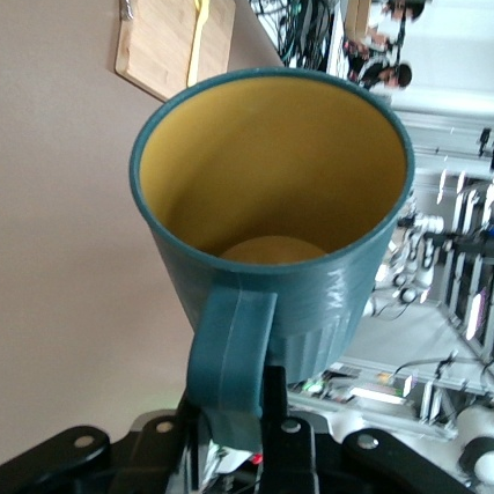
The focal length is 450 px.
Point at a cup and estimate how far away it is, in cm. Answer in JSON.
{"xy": [274, 204], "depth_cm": 19.1}
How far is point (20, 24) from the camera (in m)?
0.39
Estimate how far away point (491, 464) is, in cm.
90.6
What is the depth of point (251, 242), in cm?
20.5
